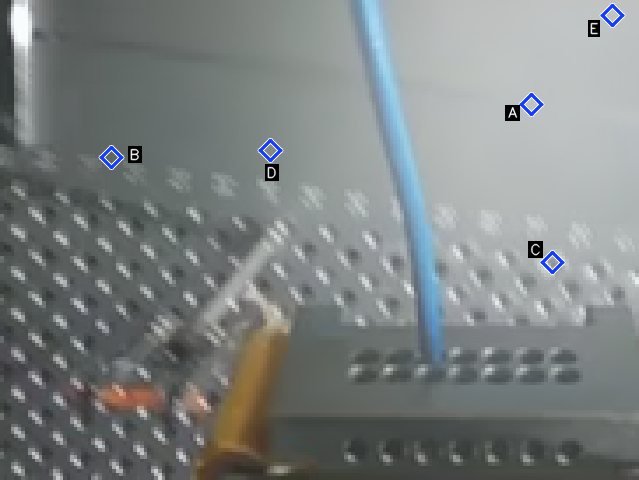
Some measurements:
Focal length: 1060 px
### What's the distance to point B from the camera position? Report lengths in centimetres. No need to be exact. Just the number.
49

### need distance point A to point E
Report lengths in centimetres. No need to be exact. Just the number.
5

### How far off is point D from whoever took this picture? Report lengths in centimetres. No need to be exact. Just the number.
47

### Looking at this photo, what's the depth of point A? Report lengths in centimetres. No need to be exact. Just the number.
44

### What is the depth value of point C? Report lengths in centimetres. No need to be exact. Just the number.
46

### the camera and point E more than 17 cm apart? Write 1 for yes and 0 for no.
1

